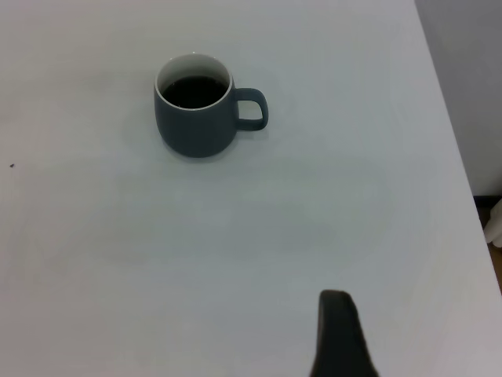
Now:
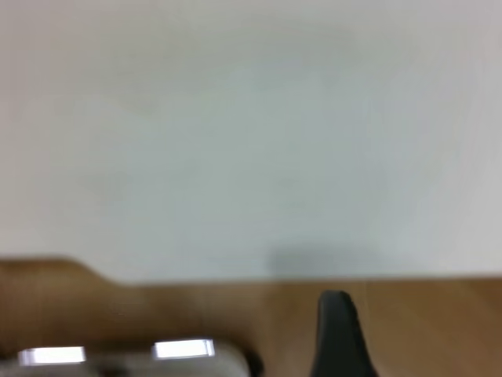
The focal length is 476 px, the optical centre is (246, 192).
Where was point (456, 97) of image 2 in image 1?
[388, 242]
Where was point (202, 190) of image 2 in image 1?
[165, 324]
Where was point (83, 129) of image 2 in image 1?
[59, 269]
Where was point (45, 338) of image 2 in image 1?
out of view
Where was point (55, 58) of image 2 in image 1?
[43, 210]
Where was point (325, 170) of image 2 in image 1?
[279, 305]
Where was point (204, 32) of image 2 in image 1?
[174, 190]
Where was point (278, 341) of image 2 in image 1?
out of view
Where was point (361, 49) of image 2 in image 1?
[305, 203]
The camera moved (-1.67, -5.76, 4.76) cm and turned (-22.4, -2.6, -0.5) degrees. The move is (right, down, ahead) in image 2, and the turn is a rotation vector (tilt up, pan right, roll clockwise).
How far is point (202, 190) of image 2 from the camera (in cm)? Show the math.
Match in image 1: (165, 324)
Lens distortion: small
With the camera's turn undone = (165, 324) rotated by (22.4, 2.6, 0.5) degrees = (189, 134)
Parallax in y = 134 - 190 = -56 px
Pixels from centre = 134 - 192 = -58 px
Depth = (focal length * move down - pixels from centre * move ahead) / parallax = (476 * (-5.76) - (-58) * 4.76) / (-56) = (-2741.76 - (-276.08)) / (-56) = -2465.68 / (-56) = 44.0 cm
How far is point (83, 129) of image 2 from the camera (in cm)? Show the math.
Match in image 1: (59, 269)
Lens distortion: small
With the camera's turn undone = (59, 269) rotated by (22.4, 2.6, 0.5) degrees = (81, 79)
Parallax in y = 79 - 129 = -50 px
Pixels from centre = 79 - 192 = -113 px
Depth = (focal length * move down - pixels from centre * move ahead) / parallax = (476 * (-5.76) - (-113) * 4.76) / (-50) = (-2741.76 - (-537.88)) / (-50) = -2203.88 / (-50) = 44.1 cm
